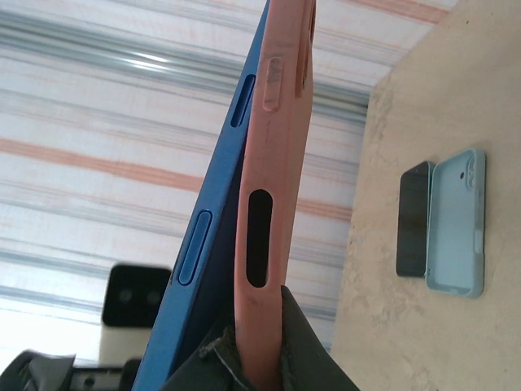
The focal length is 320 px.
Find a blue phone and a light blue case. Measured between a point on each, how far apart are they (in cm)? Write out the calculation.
Blue phone: pixel (199, 287), depth ≈ 8.4 cm
Light blue case: pixel (457, 217), depth ≈ 34.0 cm
Gap across the image ≈ 22.8 cm
Depth gap = 34.0 − 8.4 = 25.6 cm
Total distance = √(gap across the image² + depth gap²) = √(22.8² + 25.6²) = 34.3 cm
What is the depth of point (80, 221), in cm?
68.7
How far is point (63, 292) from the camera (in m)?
0.670
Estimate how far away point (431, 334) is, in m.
0.348
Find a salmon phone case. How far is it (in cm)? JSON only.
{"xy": [282, 94], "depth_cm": 8.0}
